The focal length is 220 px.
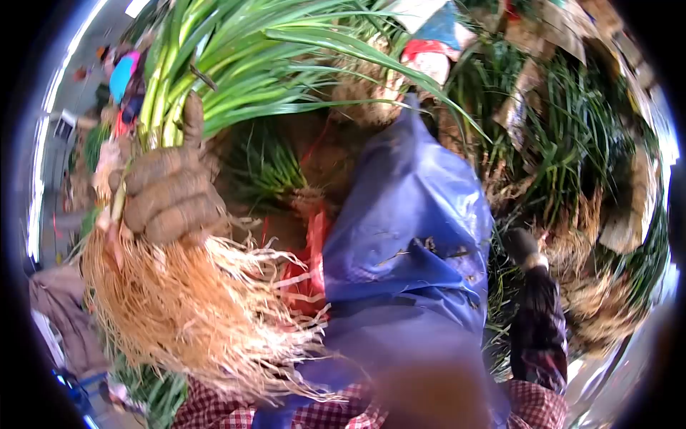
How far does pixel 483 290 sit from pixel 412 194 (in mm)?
237

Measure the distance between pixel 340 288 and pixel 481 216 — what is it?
0.277m

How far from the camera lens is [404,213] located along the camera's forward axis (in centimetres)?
29.3

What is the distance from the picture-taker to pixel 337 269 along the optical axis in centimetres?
33.9

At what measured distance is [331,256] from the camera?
1.086 feet

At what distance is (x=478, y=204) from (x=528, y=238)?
0.182m

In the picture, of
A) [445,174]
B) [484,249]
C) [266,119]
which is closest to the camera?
[445,174]

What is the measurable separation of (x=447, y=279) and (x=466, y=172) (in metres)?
0.171

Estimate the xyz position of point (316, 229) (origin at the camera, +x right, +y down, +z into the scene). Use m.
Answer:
(-0.056, 0.024, 0.355)

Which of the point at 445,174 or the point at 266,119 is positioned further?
the point at 266,119

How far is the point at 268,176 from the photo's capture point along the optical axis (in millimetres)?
747

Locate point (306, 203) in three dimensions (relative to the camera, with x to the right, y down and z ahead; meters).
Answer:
(-0.142, -0.038, 0.691)

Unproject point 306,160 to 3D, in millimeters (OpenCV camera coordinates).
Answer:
(-166, -203, 792)

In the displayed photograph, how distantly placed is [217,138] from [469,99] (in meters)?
1.033

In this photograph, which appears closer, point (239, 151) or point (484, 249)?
point (484, 249)

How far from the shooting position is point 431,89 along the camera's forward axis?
0.221 meters

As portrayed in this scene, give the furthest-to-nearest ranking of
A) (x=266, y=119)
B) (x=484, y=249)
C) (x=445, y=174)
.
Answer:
1. (x=266, y=119)
2. (x=484, y=249)
3. (x=445, y=174)

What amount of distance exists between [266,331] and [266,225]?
0.762 metres

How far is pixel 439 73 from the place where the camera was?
462mm

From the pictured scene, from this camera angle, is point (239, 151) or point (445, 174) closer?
point (445, 174)

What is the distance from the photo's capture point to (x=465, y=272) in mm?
327

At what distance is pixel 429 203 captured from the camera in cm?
28.8

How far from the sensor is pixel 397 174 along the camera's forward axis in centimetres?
26.2
